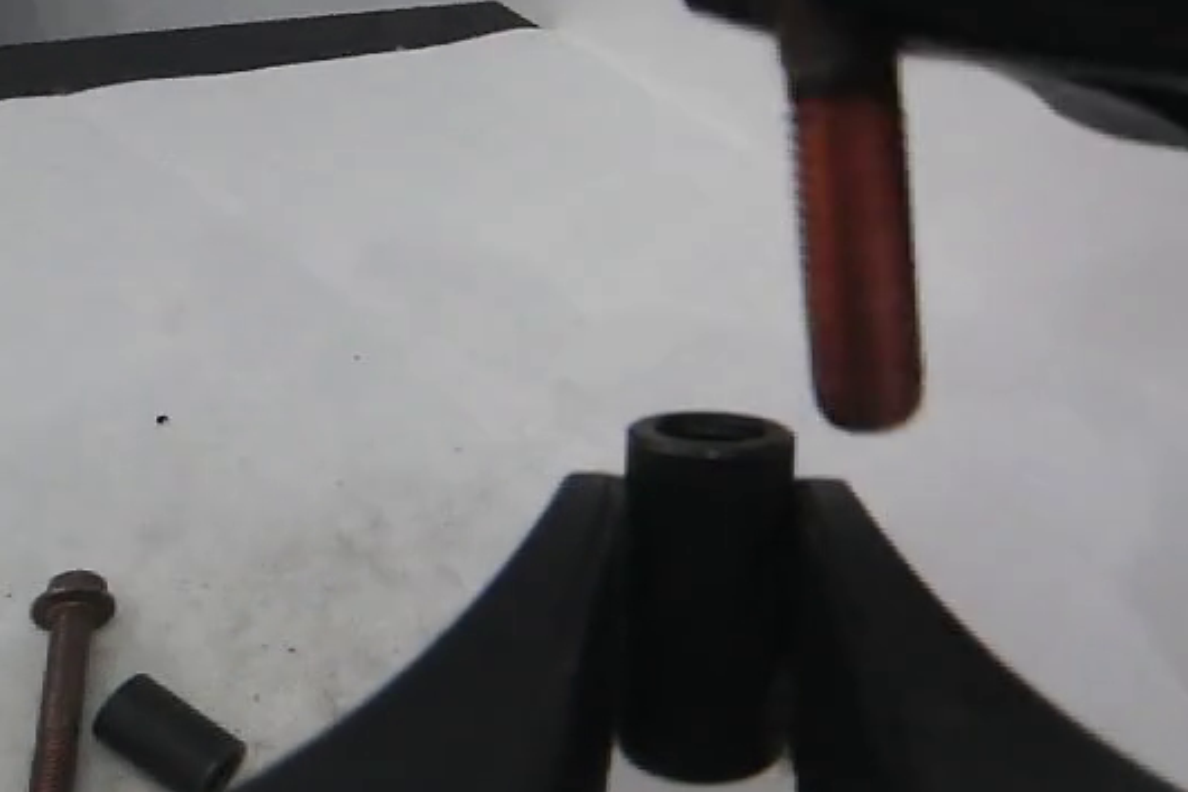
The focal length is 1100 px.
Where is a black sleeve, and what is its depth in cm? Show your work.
Location: (708, 607)
Endpoints: (700, 784), (715, 413)
Apparent span = √((715 − 700)² + (784 − 413)²) = 371 px
Physical span ≈ 3.6 cm
Depth = focal length × physical span ÷ apparent span = 1100 × 3.6 ÷ 371 = 10.7 cm
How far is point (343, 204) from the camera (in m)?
0.54
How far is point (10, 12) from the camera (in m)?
1.16
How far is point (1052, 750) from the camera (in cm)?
7.0
